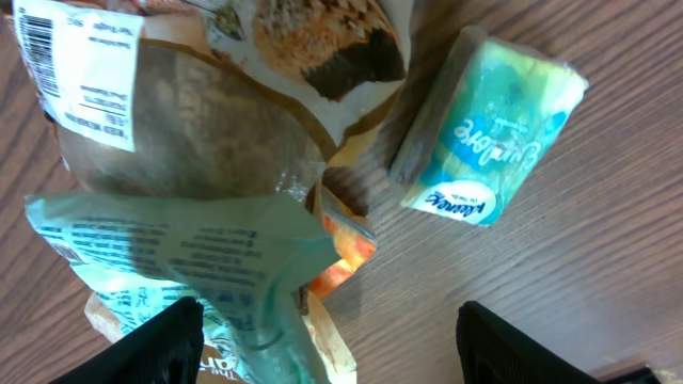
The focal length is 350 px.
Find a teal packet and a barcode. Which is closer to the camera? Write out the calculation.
Teal packet: pixel (506, 95), depth: about 12.4 cm
Barcode: pixel (36, 26), depth: about 10.0 cm
Comparison: 10.0 < 12.4
Closer: barcode
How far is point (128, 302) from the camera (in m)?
0.127
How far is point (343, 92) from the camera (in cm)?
10.4
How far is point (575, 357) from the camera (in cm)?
28.0
